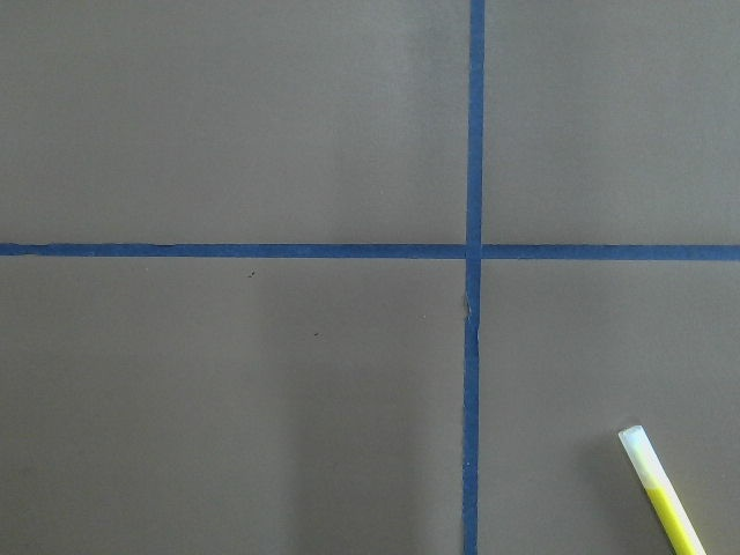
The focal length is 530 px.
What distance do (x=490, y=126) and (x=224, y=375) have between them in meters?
0.260

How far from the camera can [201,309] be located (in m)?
0.396

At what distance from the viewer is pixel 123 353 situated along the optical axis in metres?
0.404

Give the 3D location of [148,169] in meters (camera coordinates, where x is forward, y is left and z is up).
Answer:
(0.410, 0.171, 0.082)

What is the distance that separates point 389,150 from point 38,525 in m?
0.386

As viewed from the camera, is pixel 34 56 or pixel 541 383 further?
pixel 34 56

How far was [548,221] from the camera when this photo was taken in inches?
14.23

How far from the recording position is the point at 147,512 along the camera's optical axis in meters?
0.391

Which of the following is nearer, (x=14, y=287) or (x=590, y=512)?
(x=590, y=512)

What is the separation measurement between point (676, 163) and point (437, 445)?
9.67 inches

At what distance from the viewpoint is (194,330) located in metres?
0.396

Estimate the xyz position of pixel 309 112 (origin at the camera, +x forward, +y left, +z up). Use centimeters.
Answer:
(39.3, 4.6, 12.0)

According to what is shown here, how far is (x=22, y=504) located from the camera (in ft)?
1.338

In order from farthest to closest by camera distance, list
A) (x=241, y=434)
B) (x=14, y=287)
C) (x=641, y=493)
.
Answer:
(x=14, y=287) → (x=241, y=434) → (x=641, y=493)

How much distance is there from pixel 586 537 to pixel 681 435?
0.089m

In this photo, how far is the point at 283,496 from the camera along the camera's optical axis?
37.6 cm

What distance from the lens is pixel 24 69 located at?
43.3cm

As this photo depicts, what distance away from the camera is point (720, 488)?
33.4 cm

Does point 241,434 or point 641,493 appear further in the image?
point 241,434

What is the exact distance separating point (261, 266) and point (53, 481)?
0.230 metres

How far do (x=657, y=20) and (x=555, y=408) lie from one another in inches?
10.62

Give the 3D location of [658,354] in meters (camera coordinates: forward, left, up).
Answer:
(0.345, -0.185, -0.051)

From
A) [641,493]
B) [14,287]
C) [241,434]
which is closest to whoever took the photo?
[641,493]
